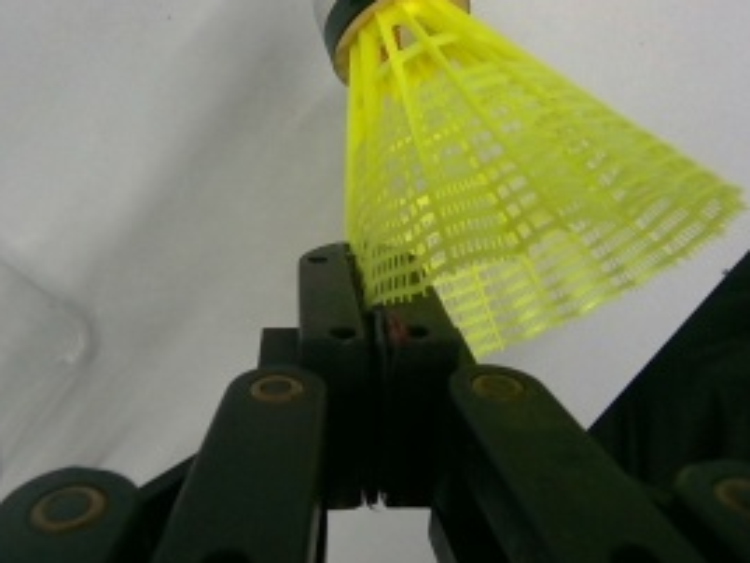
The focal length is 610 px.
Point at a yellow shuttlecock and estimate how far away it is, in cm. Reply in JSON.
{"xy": [524, 205], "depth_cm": 8.7}
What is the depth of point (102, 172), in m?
0.15
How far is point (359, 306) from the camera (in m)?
0.10
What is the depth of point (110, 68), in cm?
14.3
